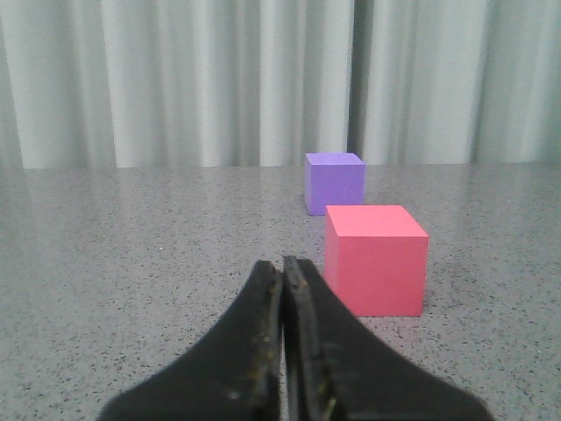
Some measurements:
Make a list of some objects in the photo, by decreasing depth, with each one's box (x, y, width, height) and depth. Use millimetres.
- purple cube: [305, 153, 61, 63]; 480 mm
- red cube: [324, 205, 105, 111]; 287 mm

